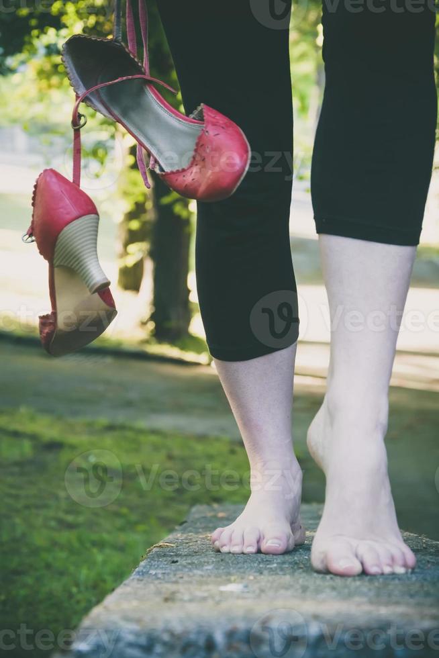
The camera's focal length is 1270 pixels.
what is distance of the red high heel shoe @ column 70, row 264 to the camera Close to 52.5 inches.
